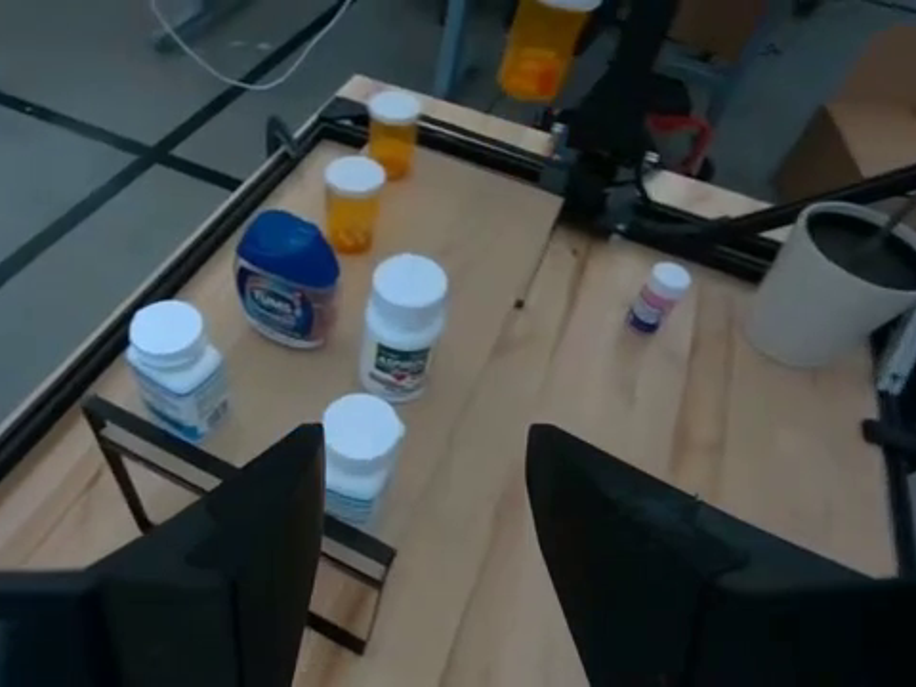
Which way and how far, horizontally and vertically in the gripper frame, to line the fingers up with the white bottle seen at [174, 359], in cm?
Move 11.9 cm left and 6.3 cm down.

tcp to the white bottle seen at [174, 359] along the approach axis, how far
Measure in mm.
I'd say 212 mm.

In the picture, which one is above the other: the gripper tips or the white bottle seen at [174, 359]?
In the picture, the white bottle seen at [174, 359] is above the gripper tips.

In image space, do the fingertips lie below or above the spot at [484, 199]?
In the picture, the fingertips are below the spot at [484, 199].

